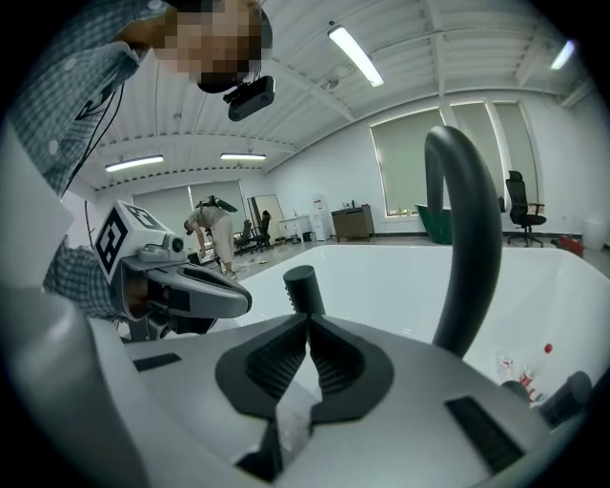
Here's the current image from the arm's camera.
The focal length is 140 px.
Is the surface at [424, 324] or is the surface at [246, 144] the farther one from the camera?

The surface at [246, 144]

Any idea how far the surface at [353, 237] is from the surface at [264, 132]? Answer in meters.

Around 3.51 metres

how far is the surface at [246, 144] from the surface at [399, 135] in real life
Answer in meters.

Around 3.61 metres

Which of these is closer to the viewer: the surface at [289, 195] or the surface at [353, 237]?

The surface at [353, 237]

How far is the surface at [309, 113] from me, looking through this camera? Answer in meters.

Around 2.53 metres

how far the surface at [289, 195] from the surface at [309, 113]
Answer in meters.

Around 2.73 metres

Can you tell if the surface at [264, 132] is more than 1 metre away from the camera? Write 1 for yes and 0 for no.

1

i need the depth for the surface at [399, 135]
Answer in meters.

Around 2.42 metres

